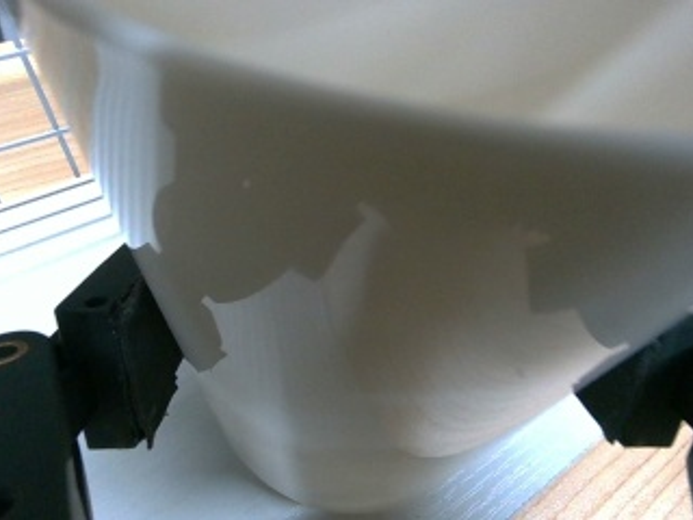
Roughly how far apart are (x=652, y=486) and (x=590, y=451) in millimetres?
17

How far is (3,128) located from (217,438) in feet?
0.591

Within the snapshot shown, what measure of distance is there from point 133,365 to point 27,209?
0.430ft

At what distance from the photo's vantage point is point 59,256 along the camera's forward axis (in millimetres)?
156

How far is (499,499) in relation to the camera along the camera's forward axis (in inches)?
4.73

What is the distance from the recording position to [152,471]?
4.12 inches

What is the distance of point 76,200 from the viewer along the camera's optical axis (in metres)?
0.172

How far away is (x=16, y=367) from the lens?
0.063 m

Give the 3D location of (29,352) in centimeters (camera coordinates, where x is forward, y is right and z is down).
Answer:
(6.6, -4.6, 1.3)

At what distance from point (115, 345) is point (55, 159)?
151mm

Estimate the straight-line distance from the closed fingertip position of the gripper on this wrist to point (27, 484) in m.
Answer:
0.078

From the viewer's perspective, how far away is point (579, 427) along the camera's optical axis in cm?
13.1

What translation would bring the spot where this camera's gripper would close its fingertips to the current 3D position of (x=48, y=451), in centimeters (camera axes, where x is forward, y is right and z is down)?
(-6.1, -3.9, 2.0)

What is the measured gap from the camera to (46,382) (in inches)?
2.40

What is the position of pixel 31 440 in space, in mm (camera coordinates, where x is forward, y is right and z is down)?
(52, -36, 21)

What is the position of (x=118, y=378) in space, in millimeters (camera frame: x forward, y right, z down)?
(73, -36, 19)

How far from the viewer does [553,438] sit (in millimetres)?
133

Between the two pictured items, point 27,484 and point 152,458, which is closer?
point 27,484

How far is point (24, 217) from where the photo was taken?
0.165 meters

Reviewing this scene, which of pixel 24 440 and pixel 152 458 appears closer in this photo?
pixel 24 440

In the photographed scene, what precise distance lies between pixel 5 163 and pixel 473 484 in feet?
0.664

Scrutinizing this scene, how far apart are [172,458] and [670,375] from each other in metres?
0.099
